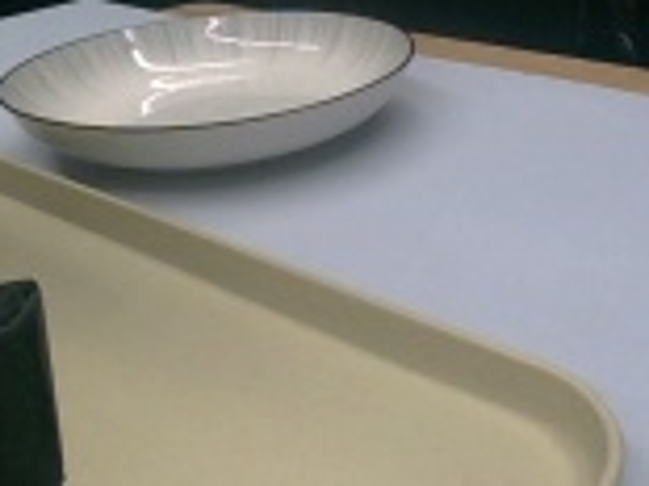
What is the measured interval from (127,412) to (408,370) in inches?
2.76

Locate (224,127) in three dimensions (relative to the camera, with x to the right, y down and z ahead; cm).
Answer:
(-3.5, -4.1, 33.1)

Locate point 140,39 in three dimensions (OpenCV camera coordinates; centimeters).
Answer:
(-9.3, -10.4, 47.8)

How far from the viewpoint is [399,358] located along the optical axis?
0.765ft

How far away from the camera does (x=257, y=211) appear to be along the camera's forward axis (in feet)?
1.09

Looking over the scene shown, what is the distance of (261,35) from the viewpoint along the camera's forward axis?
48.4 centimetres

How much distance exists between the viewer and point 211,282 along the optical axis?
0.922 feet

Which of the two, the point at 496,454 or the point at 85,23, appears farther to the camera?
the point at 85,23

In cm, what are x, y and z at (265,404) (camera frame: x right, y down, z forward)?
(-1.4, 4.0, 22.5)

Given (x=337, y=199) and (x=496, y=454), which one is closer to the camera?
(x=496, y=454)

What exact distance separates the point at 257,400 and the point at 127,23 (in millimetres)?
459

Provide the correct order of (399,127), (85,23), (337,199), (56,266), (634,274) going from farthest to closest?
(85,23), (399,127), (337,199), (56,266), (634,274)

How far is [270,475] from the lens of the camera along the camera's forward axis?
0.20 meters

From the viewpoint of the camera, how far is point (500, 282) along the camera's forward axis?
0.891 feet

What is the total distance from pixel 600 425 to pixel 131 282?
0.16 m

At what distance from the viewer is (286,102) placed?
43.4cm

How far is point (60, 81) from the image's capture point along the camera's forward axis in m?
0.43

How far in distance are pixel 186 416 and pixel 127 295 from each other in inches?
2.65

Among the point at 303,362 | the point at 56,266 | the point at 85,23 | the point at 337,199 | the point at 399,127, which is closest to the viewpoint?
the point at 303,362

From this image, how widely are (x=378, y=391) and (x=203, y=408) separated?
0.142ft

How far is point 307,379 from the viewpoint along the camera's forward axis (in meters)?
0.23

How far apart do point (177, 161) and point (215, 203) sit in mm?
21

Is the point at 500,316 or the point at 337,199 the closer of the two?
the point at 500,316
